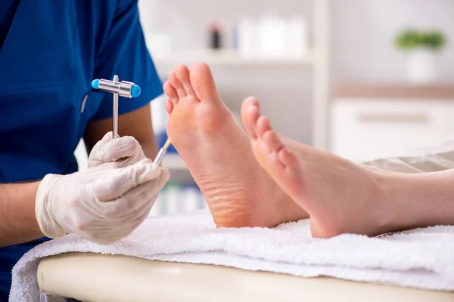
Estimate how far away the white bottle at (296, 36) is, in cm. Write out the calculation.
Edges: (298, 16), (297, 55)
Physical span ≈ 19.1 cm
Apparent span = √((298 - 297)² + (55 - 16)²) = 39 px
Focal length ≈ 610 px
Distance = focal length × physical span / apparent span = 610 × 19.1 / 39 = 298.7 cm
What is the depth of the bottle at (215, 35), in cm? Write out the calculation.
Edges: (215, 21), (216, 49)
Physical span ≈ 14.2 cm
Apparent span = √((216 - 215)² + (49 - 21)²) = 28 px
Distance = focal length × physical span / apparent span = 610 × 14.2 / 28 = 309.4 cm
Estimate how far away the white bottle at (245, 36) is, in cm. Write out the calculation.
Edges: (246, 18), (245, 55)
Physical span ≈ 18.4 cm
Apparent span = √((246 - 245)² + (55 - 18)²) = 37 px
Distance = focal length × physical span / apparent span = 610 × 18.4 / 37 = 303.4 cm
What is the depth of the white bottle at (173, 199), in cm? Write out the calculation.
Edges: (172, 184), (171, 214)
Physical span ≈ 14.3 cm
Apparent span = √((172 - 171)² + (214 - 184)²) = 30 px
Distance = focal length × physical span / apparent span = 610 × 14.3 / 30 = 290.8 cm
